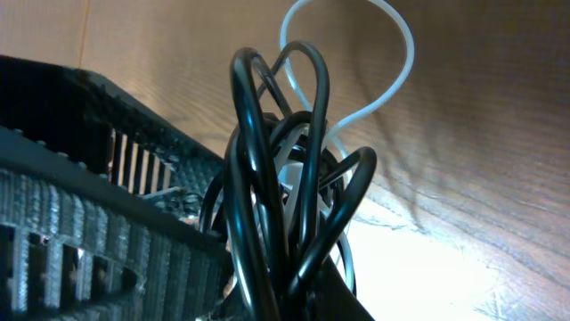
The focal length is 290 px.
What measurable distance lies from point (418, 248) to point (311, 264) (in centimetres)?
14.2

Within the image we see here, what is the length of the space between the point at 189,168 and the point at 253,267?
6.0cm

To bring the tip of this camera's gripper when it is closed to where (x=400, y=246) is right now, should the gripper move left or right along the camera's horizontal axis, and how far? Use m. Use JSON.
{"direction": "right", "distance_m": 0.079}

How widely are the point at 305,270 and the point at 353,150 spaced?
15.8 cm

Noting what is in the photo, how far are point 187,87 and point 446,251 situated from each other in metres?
0.343

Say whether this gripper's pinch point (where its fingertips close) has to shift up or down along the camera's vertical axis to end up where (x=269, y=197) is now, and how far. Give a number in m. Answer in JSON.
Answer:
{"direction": "up", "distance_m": 0.025}

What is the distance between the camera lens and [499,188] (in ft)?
0.522

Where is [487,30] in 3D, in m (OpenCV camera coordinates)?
(0.119, -0.075, 0.166)

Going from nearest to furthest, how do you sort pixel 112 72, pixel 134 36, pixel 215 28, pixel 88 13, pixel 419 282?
pixel 419 282 < pixel 215 28 < pixel 134 36 < pixel 112 72 < pixel 88 13

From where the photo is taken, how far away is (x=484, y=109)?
0.166 m

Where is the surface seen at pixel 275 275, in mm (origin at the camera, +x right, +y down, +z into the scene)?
(-2, 29, 73)

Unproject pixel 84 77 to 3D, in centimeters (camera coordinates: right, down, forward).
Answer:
(-7.3, -3.0, 10.6)

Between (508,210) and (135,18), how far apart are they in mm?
604

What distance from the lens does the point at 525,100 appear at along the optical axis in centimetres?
15.3

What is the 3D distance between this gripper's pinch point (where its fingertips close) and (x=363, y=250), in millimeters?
134

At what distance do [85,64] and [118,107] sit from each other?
78.9 centimetres

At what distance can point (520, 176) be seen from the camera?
0.153 meters

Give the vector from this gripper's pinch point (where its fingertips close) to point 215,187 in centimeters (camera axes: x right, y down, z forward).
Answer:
(-2.5, -2.4, 1.4)

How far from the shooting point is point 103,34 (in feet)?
2.091

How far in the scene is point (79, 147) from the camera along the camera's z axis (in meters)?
0.110

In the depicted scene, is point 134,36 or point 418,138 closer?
point 418,138

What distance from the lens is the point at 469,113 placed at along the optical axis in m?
0.170

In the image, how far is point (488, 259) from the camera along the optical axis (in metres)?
0.161

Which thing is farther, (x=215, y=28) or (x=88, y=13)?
(x=88, y=13)

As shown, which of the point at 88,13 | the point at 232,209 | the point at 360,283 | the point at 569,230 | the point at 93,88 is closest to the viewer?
the point at 232,209

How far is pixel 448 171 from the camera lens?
0.176 metres
